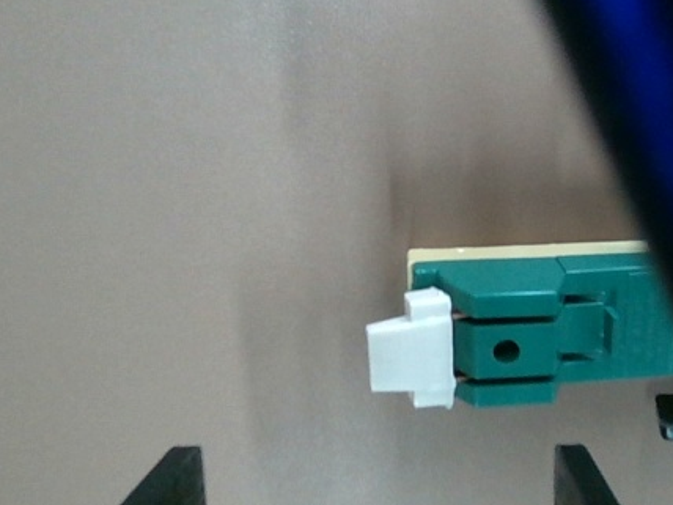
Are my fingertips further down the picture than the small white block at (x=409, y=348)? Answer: yes
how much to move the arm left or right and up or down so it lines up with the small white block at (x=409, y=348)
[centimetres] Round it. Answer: right 1 centimeter; up 2 centimeters
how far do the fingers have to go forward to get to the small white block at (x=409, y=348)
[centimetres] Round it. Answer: 3 centimeters
